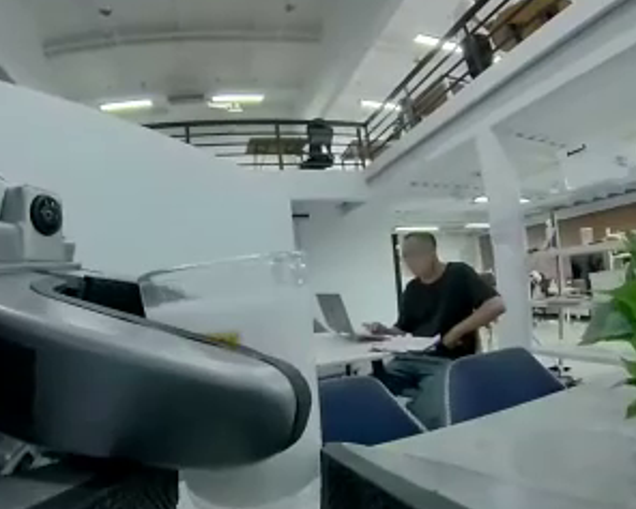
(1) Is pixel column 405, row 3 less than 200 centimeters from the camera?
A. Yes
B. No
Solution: B
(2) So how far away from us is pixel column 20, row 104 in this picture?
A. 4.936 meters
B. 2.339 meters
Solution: B
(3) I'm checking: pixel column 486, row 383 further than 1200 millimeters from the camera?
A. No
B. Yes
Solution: A
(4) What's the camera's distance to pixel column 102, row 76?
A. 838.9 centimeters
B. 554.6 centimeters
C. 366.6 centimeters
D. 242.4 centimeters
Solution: B
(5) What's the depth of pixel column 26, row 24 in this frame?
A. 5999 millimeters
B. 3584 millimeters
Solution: B
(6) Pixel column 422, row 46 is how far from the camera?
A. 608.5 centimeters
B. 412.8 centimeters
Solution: A
